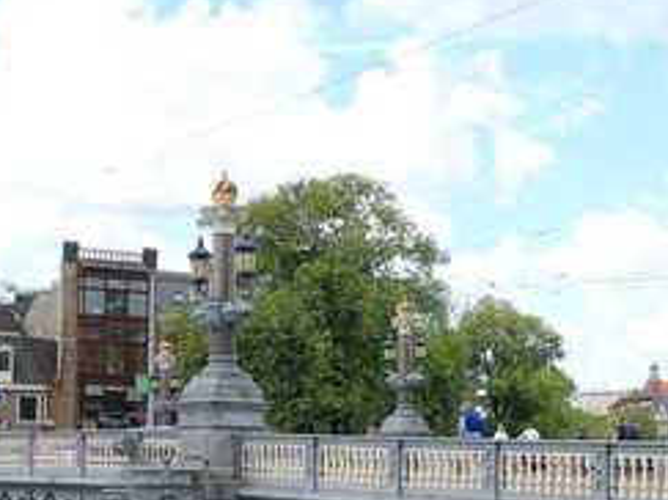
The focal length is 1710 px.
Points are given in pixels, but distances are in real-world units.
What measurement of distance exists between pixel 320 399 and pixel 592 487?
39.5m

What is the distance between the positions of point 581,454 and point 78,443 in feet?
50.0

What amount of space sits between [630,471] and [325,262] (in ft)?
141

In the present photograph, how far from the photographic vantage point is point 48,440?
35914mm

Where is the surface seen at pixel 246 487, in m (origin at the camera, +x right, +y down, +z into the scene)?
(-1.51, 4.06, 29.01)

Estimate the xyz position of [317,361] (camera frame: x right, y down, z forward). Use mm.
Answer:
(-587, 3962, 60599)

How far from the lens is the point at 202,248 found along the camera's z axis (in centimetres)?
3078

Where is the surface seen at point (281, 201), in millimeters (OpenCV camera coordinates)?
(-2010, -1840, 66021)

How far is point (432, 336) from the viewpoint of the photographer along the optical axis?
65.4m

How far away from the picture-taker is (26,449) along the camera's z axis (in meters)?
36.8

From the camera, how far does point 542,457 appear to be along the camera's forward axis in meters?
22.3

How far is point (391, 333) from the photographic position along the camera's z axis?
63.4m

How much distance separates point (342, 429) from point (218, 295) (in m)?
32.9

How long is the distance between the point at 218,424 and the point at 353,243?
3514cm

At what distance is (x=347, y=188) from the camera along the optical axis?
220 feet

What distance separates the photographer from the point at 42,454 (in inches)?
1423

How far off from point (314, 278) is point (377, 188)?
627 centimetres

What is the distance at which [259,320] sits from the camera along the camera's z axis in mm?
60775
